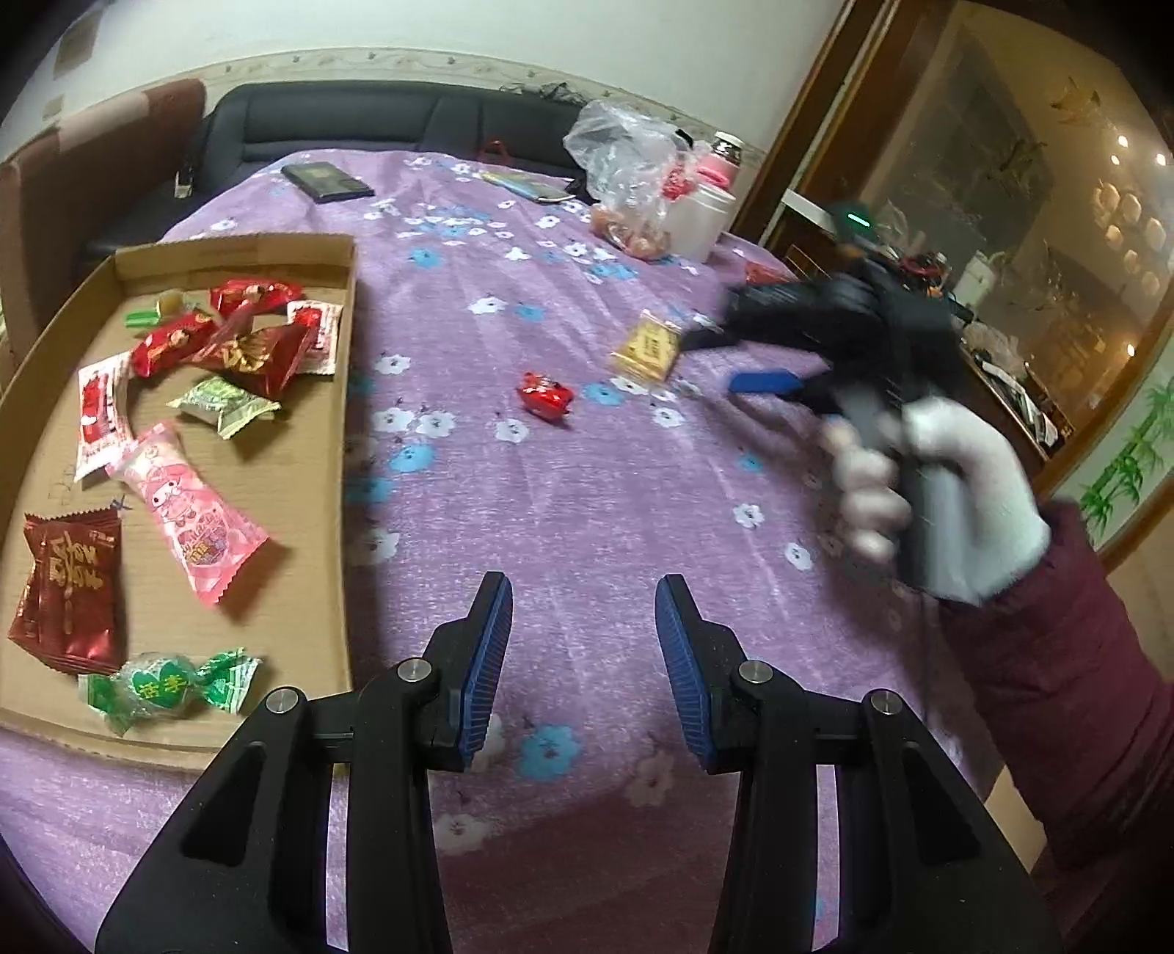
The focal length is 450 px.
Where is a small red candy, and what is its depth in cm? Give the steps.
Location: (545, 395)
Opposite edges: (519, 386), (569, 409)
Apparent span = sqrt((569 - 519)**2 + (409 - 386)**2) = 55 px
True span ~ 3.0 cm
Depth = focal length * true span / apparent span = 450 * 3.0 / 55 = 24.5 cm
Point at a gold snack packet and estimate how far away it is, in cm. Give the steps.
Location: (646, 351)
Opposite edges: (627, 337), (676, 362)
Apparent span = sqrt((676 - 627)**2 + (362 - 337)**2) = 55 px
True span ~ 4.1 cm
Depth = focal length * true span / apparent span = 450 * 4.1 / 55 = 33.5 cm
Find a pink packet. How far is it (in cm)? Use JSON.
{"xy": [193, 514], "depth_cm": 12.0}
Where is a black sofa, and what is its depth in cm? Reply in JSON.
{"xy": [353, 122], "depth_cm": 94.6}
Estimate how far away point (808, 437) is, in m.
0.339
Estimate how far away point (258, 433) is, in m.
0.172
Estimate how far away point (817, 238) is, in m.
1.169
